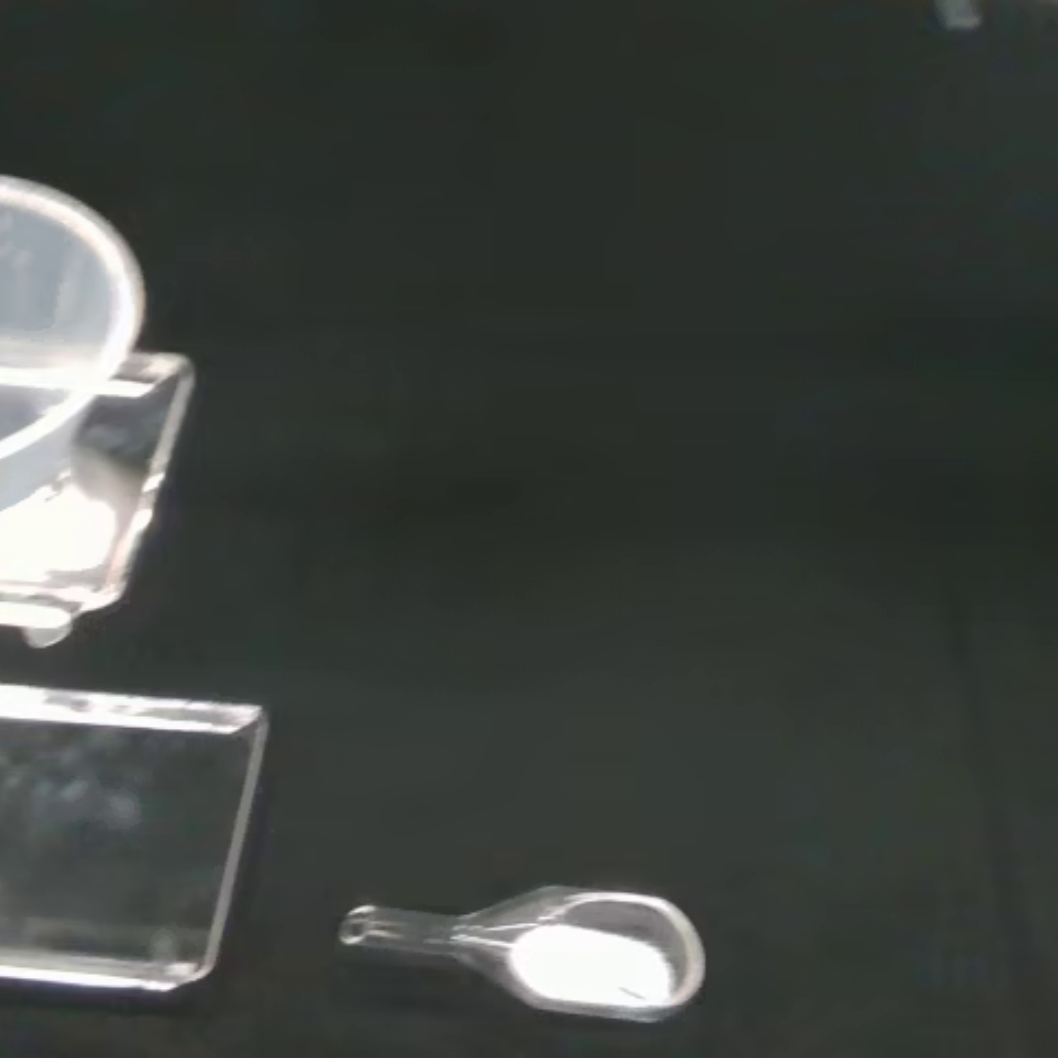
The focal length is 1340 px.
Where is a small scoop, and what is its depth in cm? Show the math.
Pixel: (594, 953)
Edges: (343, 924), (704, 965)
Apparent size = sqrt((704 - 343)^2 + (965 - 924)^2) = 363 px
Actual size: about 11.0 cm
Distance from the camera = focal length * actual size / apparent size = 1340 * 11.0 / 363 = 40.6 cm
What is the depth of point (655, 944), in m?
0.408
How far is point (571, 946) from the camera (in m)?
0.409
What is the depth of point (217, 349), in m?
0.586
